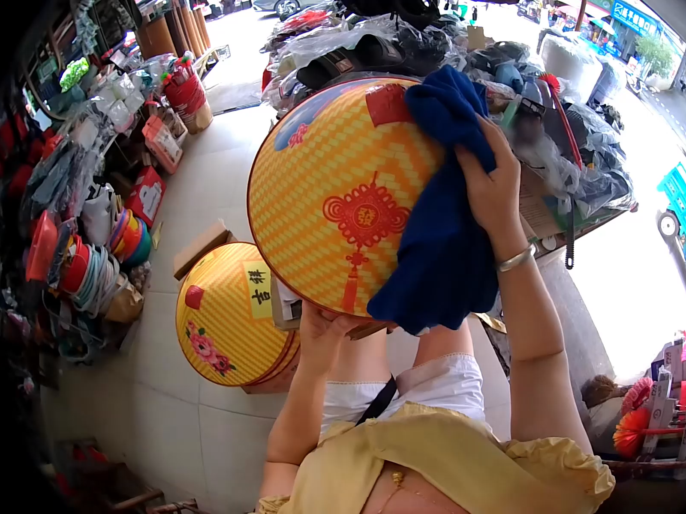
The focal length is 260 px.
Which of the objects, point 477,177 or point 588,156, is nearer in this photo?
point 477,177

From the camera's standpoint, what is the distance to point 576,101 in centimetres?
49.7

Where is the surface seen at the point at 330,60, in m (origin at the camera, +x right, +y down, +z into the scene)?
(-0.044, -0.456, 0.489)

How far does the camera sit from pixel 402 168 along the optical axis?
239 millimetres

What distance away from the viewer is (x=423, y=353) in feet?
2.175

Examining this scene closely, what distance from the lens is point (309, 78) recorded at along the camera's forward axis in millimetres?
506

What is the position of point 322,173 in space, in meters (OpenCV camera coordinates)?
(-0.024, -0.088, 0.270)

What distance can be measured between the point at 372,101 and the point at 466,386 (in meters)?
0.587

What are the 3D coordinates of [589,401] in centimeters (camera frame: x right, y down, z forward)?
(157.1, 99.9, 94.0)

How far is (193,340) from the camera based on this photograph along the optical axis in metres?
0.577

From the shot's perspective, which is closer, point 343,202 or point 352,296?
point 343,202

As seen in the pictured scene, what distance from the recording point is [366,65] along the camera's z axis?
0.515 metres

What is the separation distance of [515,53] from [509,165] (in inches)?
32.45

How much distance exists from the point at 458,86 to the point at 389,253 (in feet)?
0.622

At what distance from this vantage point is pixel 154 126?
59.94 inches

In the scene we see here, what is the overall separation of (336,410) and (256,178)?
0.458 m

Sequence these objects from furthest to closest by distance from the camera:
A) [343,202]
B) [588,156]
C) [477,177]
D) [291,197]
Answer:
[588,156]
[291,197]
[343,202]
[477,177]

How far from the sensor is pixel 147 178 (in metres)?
1.509

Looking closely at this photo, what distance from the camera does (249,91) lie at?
2198 millimetres

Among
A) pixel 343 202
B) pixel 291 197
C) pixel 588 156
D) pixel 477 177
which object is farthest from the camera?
pixel 588 156

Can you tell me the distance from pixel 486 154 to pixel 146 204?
205.8 cm

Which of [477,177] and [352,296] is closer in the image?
[477,177]

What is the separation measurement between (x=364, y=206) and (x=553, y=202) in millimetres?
513
